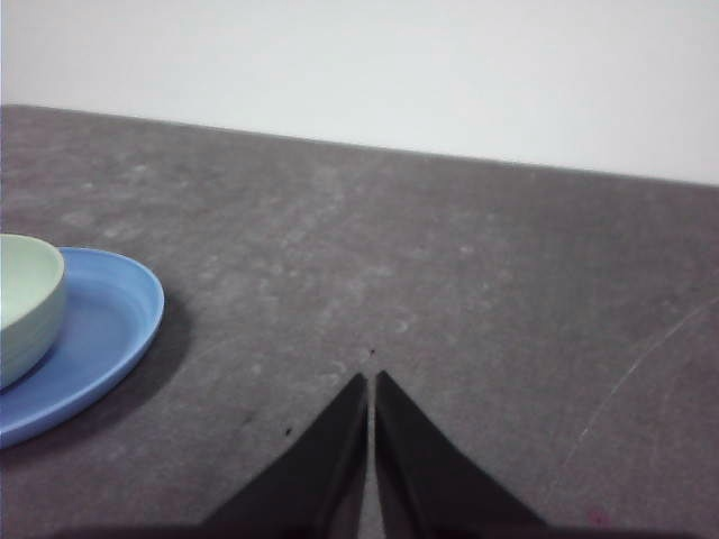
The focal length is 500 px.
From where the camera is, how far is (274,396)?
29.7 cm

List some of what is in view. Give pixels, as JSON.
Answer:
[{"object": "bowl", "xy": [25, 303]}]

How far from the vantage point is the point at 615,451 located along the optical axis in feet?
0.897

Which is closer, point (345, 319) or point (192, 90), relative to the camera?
point (345, 319)

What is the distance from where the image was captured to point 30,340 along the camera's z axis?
268 mm

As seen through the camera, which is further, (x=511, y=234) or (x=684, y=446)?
(x=511, y=234)

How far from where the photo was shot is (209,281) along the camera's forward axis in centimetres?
40.5

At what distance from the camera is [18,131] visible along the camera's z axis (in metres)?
0.730

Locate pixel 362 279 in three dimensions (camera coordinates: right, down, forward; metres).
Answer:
(-0.005, 0.009, 0.417)

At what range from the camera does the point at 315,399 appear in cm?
29.6

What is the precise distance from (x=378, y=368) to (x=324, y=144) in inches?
19.12

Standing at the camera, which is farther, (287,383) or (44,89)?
(44,89)

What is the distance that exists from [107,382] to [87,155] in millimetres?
490

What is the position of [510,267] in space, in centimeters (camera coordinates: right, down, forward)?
(12.4, 0.0, 44.3)

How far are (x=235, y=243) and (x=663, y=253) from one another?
398mm

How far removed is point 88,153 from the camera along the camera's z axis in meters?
0.663

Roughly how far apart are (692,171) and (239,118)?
0.623 m

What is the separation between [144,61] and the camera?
2.495ft
